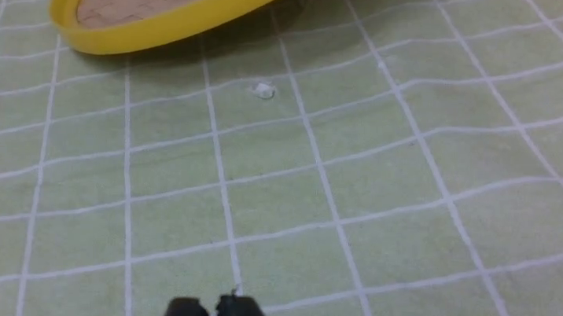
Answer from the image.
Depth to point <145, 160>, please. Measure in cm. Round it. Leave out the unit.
36
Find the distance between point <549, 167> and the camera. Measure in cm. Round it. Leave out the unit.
33
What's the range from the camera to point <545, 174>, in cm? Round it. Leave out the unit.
32
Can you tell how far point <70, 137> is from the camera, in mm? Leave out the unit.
382
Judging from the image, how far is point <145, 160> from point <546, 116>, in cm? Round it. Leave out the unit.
19
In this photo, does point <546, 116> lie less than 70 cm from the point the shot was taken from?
yes
